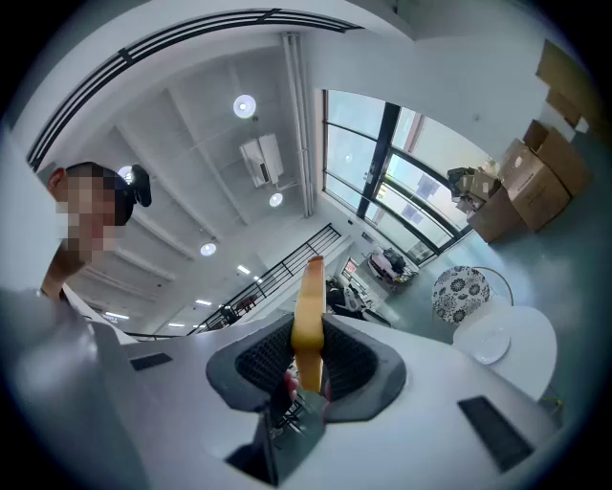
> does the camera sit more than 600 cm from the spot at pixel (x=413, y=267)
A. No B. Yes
A. No
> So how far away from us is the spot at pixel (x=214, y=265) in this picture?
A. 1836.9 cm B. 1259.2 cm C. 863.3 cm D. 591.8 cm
D. 591.8 cm
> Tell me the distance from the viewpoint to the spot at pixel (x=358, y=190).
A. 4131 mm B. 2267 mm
A. 4131 mm
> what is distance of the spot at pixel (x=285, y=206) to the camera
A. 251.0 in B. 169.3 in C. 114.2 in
A. 251.0 in
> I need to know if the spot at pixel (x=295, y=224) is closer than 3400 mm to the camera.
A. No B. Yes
A. No
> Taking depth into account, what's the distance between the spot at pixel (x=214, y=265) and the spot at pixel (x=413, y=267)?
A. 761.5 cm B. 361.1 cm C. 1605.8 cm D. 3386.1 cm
A. 761.5 cm
